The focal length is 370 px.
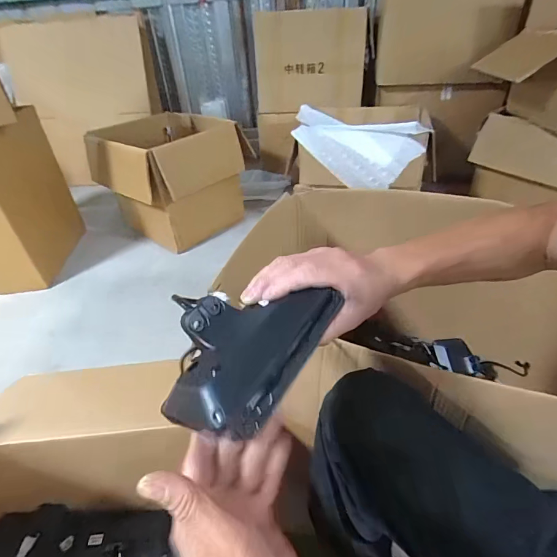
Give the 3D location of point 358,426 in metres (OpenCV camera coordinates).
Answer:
(0.096, 0.176, 0.444)

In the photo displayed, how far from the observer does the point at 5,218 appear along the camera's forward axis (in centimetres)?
152.6

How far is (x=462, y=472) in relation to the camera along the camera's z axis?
0.412 metres

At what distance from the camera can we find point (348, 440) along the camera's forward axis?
43.8 centimetres

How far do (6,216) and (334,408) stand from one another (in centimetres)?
165.2

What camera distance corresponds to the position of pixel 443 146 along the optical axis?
81.48 inches

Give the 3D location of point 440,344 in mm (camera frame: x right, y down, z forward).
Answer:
(453, 184, 1037)

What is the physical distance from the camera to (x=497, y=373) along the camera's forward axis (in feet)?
3.278

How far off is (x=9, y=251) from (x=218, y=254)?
0.925 m

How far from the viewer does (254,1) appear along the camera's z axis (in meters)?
2.242

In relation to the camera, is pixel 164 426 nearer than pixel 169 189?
Yes

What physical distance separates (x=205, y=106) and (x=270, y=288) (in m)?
2.650

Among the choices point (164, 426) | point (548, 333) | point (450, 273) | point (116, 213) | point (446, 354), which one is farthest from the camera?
point (116, 213)

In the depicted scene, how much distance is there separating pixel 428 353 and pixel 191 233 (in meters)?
1.217

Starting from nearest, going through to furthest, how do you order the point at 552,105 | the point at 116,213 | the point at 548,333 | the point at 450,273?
the point at 450,273
the point at 548,333
the point at 552,105
the point at 116,213

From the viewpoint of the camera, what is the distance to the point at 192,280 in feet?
5.334

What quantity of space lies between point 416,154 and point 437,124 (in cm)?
69.9

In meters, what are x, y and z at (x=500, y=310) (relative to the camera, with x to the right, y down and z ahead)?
(0.533, 0.077, 0.891)

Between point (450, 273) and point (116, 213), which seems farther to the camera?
point (116, 213)

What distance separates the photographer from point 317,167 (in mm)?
1616

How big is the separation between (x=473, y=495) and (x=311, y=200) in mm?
682

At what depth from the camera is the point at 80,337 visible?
4.471ft
